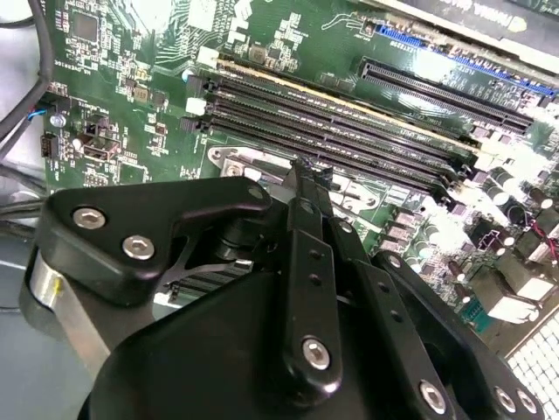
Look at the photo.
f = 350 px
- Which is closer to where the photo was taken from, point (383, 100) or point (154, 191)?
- point (154, 191)
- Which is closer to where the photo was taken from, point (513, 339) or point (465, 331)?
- point (465, 331)
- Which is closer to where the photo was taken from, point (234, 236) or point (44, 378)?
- point (234, 236)
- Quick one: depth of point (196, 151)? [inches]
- approximately 7.6 inches
